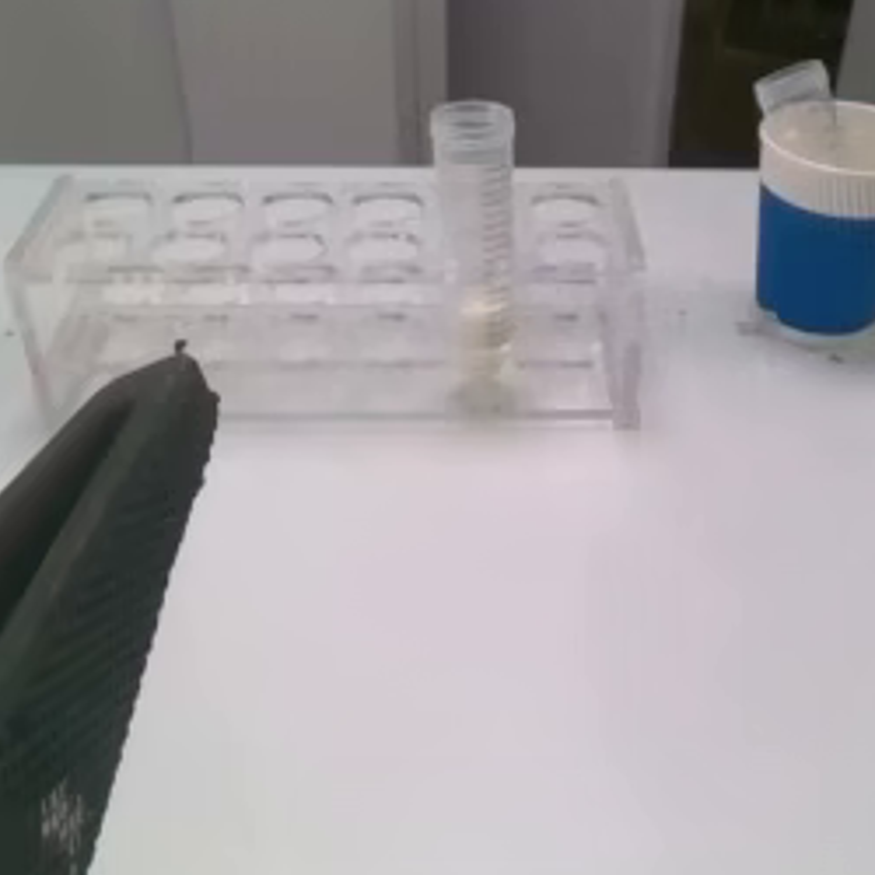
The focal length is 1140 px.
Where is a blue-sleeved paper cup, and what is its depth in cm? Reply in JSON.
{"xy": [848, 152], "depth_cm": 50.6}
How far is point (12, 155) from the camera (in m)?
1.436
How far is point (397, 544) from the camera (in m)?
0.410
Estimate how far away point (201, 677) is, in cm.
36.0
